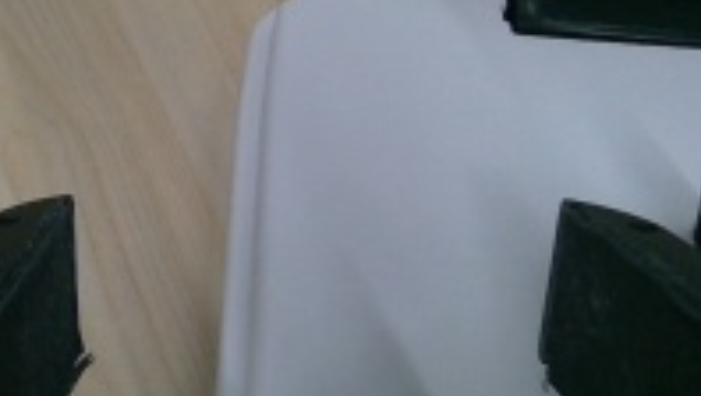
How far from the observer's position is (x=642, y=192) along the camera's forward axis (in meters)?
0.158

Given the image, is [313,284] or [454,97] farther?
[454,97]

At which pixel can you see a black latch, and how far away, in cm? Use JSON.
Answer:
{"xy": [656, 12], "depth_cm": 17.9}

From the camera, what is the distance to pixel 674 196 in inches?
6.26

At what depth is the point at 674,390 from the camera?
8.1cm

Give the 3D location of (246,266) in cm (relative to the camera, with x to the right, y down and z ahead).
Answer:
(-2.0, 1.3, 14.6)

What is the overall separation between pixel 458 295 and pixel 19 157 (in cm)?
10.1

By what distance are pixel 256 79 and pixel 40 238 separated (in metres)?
0.089

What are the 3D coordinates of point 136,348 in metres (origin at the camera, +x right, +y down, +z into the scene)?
(-0.044, 0.031, 0.153)

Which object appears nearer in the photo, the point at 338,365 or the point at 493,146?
the point at 338,365

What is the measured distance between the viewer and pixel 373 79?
0.161 metres

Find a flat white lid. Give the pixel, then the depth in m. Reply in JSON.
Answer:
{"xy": [408, 351], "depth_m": 0.135}

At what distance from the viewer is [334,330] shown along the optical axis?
0.441 feet

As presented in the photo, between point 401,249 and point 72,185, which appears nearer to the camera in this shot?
point 401,249

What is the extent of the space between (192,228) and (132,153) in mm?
24

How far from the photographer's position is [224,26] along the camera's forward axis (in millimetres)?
195

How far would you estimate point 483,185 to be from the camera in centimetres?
15.3

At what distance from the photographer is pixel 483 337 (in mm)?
139

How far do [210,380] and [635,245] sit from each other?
9.2 centimetres
